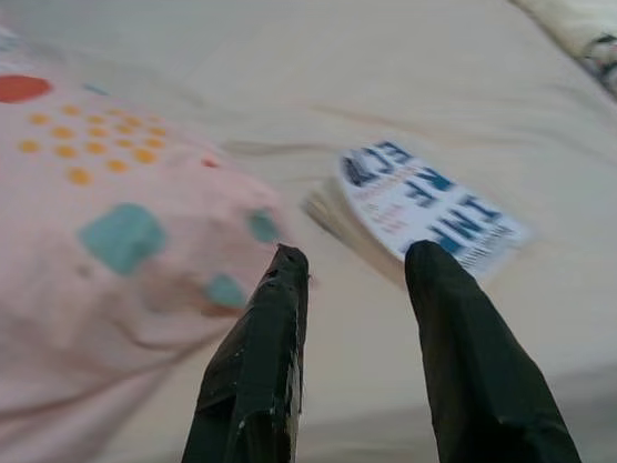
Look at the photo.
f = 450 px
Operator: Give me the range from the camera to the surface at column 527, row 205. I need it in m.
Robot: 0.500 m
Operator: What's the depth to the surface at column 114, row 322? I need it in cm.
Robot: 32.7 cm
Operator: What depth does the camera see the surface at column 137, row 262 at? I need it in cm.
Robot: 32.1 cm
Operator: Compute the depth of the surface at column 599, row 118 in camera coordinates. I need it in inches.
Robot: 22.9 in
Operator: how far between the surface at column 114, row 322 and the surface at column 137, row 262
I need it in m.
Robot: 0.047 m
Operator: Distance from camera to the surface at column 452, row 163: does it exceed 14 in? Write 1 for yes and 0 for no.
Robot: 1
